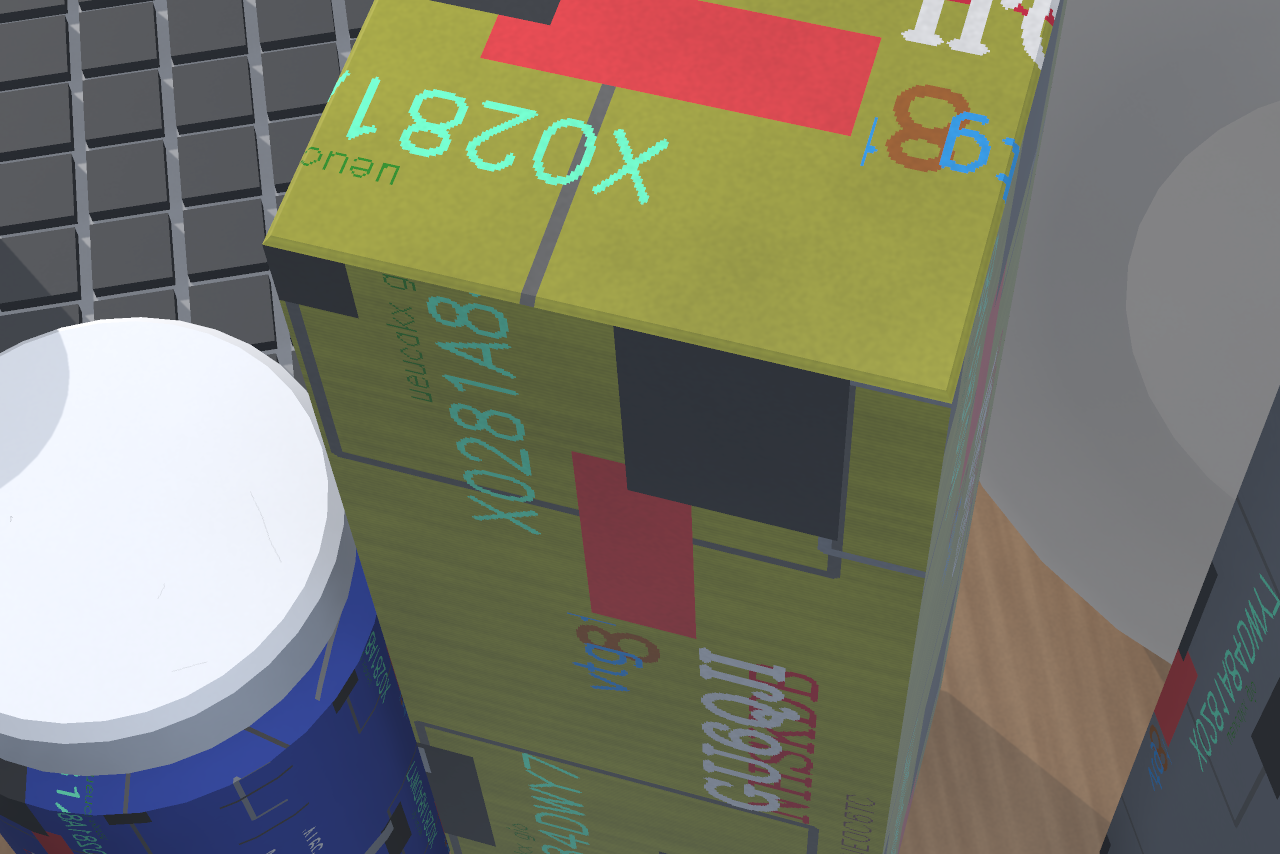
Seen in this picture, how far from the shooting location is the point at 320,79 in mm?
484

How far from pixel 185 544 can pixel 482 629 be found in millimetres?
43

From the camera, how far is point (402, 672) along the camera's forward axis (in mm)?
320

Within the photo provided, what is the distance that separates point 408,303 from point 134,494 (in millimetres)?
95

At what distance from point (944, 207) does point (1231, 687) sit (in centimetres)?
11.5

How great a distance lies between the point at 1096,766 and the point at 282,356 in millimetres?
174

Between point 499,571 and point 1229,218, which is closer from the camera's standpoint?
point 499,571

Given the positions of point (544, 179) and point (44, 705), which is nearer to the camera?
point (544, 179)

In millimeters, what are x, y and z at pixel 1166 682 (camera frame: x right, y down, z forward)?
(79, 38, 345)

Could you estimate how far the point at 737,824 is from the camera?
332mm

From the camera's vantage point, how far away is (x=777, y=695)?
289 mm

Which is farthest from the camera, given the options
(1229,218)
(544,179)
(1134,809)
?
(1229,218)

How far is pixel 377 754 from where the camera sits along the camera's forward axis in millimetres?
345

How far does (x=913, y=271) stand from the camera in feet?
0.742

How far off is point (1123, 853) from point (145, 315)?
0.700 feet

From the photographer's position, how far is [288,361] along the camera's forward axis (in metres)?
0.452

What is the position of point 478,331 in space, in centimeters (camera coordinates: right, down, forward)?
(-1.6, -1.0, 23.4)

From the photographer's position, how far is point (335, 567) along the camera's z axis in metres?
0.310

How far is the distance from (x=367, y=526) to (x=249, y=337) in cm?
17.8

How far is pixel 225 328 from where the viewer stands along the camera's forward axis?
0.453 metres

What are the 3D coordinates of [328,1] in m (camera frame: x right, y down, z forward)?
(-0.067, -0.092, 0.495)

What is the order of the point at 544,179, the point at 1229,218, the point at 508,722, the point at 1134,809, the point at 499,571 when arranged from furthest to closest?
1. the point at 1229,218
2. the point at 1134,809
3. the point at 508,722
4. the point at 499,571
5. the point at 544,179

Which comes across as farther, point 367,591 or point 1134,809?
point 1134,809
